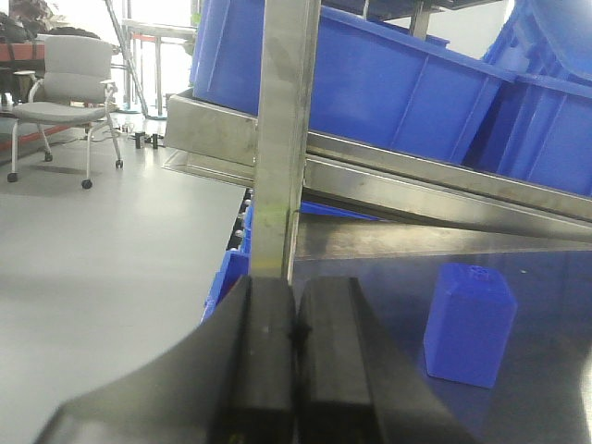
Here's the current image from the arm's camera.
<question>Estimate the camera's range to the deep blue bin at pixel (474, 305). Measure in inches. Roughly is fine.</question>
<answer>approximately 12 in</answer>
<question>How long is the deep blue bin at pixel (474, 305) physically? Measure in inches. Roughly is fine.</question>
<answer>approximately 3 in</answer>
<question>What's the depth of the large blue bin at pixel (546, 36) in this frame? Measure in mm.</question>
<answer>approximately 691 mm</answer>
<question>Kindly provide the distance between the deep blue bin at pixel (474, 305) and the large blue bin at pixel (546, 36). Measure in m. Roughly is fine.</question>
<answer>approximately 0.57 m</answer>
